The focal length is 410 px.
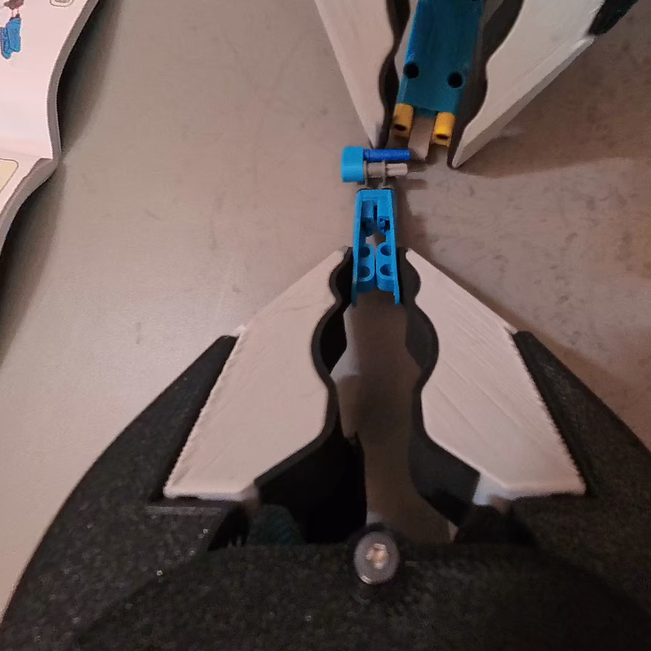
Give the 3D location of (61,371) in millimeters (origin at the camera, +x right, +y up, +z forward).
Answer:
(-94, -15, 170)

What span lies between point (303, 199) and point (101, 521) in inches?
4.91

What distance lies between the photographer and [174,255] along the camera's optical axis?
0.167 metres

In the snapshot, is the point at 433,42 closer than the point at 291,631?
No

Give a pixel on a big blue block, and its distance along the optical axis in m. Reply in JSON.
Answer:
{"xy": [441, 40], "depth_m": 0.133}

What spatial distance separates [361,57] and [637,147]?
4.56 inches

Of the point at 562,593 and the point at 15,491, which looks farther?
the point at 15,491

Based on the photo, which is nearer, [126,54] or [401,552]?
[401,552]

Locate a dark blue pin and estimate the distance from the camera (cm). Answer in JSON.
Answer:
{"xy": [388, 154], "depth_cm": 14.4}

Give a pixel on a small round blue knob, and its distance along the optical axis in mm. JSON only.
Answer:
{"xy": [353, 163], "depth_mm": 142}

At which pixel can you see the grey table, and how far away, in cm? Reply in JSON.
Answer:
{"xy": [210, 172], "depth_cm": 16.9}

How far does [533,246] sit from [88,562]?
0.490 feet

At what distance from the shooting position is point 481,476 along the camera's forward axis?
0.212 feet

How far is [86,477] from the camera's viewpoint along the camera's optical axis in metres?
0.073

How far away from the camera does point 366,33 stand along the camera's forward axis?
103 mm

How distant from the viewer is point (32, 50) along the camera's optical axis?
17.1 cm

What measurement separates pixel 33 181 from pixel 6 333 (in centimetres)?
5.9

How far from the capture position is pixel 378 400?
148 millimetres

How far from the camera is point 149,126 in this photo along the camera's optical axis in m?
0.175

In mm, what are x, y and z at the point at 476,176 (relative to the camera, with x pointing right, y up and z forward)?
(60, 59, 150)

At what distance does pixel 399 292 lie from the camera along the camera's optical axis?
0.128 m
